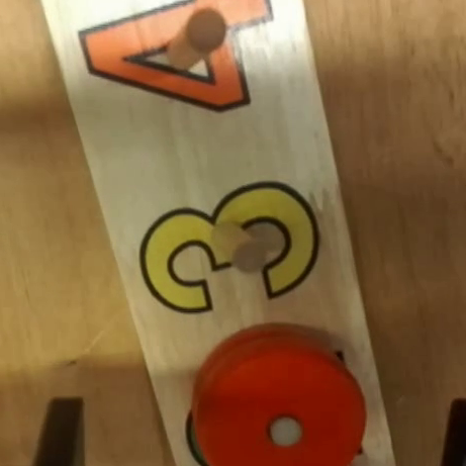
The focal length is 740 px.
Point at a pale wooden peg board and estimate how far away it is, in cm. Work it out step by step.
Position in the image: (173, 152)
Edges: (127, 292), (349, 247)
Span in pixels = √((349 - 127)² + (292 - 247)²) = 227 px
Physical span ≈ 5.6 cm
Distance = focal length × physical span / span in pixels = 740 × 5.6 / 227 = 18.3 cm
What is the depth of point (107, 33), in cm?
16.8
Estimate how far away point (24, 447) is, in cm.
19.8
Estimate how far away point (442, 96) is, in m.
0.17
